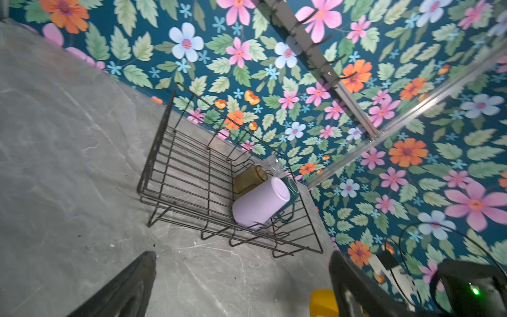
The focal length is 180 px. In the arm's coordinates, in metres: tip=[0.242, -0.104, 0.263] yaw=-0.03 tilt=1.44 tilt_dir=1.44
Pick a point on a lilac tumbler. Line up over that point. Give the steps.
Lilac tumbler: at (259, 204)
Spot straight below the gripper: below the picture
Offset right in the picture ~ 0.166 m
Offset up in the picture ~ 0.220 m
Picture right, in the arm's axes = (cos(yaw), sin(yaw)) = (cos(-0.03), sin(-0.03)) = (1.000, -0.030)
Picture up, in the arm's axes = (-sin(yaw), cos(yaw)) = (0.030, 1.000)
Move = offset right * picture right + offset up * picture up = 0.166 * (1.000, -0.030) + 0.220 * (0.030, 1.000) = (0.173, 0.215) m
Target = tip + move = (0.242, -0.104) + (0.173, 0.215) = (0.415, 0.111) m
Distance to move = sqrt(0.173**2 + 0.215**2) = 0.276 m
Lined up to begin with (within 0.02 m)? 0.276 >= 0.02, so no
